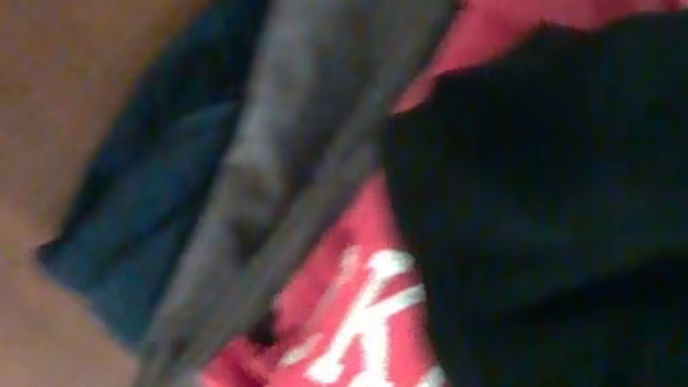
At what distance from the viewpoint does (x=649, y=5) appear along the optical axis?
0.185 meters

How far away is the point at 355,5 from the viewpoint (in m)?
0.272

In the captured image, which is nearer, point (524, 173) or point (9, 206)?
point (524, 173)

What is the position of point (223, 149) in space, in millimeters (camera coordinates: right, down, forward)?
(-44, -17, 262)

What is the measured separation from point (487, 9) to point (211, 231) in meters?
0.128

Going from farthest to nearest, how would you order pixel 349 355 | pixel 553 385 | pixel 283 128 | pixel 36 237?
pixel 36 237
pixel 283 128
pixel 349 355
pixel 553 385

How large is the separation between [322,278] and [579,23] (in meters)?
0.104

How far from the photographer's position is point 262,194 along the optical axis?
9.94 inches

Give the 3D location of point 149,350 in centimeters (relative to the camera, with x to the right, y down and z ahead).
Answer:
(-6.6, 5.5, 24.4)

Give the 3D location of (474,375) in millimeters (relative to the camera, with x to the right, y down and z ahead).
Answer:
(32, 44, 158)

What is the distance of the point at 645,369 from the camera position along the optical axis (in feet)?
0.470

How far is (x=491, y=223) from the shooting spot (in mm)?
160

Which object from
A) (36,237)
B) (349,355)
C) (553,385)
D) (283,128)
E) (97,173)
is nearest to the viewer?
(553,385)

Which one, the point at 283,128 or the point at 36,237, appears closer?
the point at 283,128

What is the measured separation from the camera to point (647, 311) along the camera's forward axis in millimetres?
146

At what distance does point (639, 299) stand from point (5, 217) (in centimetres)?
28.1

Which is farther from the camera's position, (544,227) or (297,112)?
(297,112)

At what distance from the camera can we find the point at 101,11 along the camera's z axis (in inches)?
13.00

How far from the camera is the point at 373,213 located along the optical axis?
7.12 inches

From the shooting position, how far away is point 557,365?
0.494 ft

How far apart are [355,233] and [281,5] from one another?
0.124 meters

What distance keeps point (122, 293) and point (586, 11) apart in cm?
19.5

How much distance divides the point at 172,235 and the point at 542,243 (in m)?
0.156
